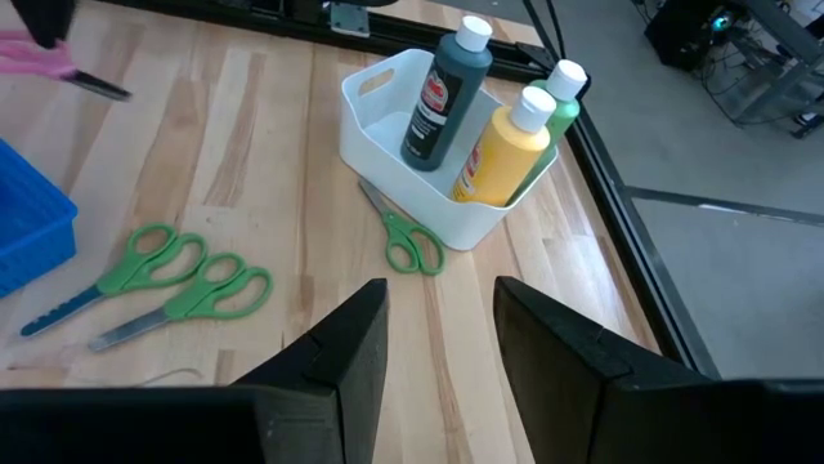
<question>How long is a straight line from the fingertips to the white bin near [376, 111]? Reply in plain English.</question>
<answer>From the end effector fingertips to the white bin it is 395 mm.</answer>
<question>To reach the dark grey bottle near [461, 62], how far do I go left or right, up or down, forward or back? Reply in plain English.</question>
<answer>The gripper-frame move from the fingertips to the dark grey bottle is 34 mm right, 66 mm up and 289 mm forward.</answer>
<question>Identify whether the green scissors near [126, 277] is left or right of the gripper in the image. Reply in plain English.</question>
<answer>To line up with the green scissors near [126, 277], the gripper must shift left.</answer>
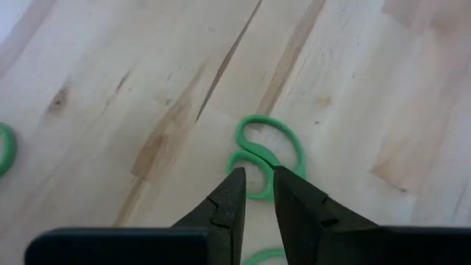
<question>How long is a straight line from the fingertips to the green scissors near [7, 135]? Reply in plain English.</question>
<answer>From the end effector fingertips to the green scissors near [7, 135] it is 157 mm.</answer>
